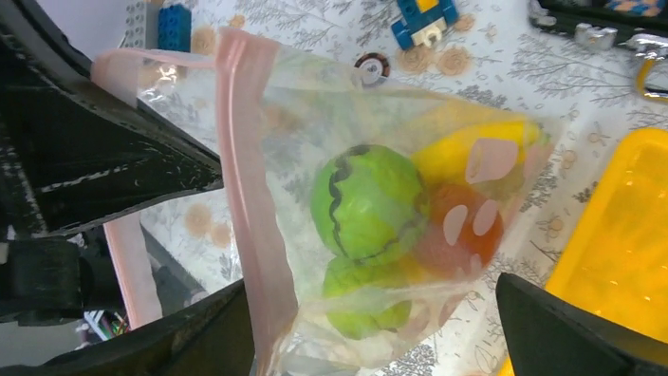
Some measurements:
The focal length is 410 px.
| distance, fingertips to the toy brick car located at (421, 32) | 0.309 m. |
| the yellow tray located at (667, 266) left/right of gripper | Right. |
| fingertip plane to the yellow tray | 0.102 m. |
